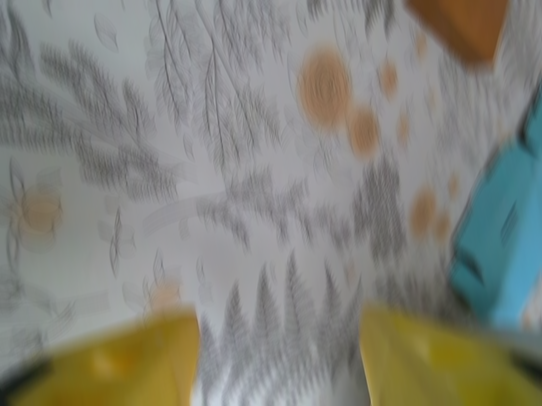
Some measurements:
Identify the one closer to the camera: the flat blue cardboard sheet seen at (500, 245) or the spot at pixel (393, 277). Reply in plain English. The spot at pixel (393, 277) is nearer.
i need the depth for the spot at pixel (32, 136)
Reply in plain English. 0.102 meters.
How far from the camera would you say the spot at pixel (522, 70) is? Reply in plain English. Roughly 0.345 meters.
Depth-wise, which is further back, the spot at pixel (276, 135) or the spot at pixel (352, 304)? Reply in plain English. Looks like the spot at pixel (352, 304).
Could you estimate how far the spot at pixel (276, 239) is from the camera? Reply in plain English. Estimated at 0.173 meters.
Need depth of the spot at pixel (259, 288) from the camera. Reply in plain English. 0.172 meters from the camera.
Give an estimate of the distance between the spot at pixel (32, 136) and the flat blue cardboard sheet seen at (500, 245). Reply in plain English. About 0.393 meters, straight-line.
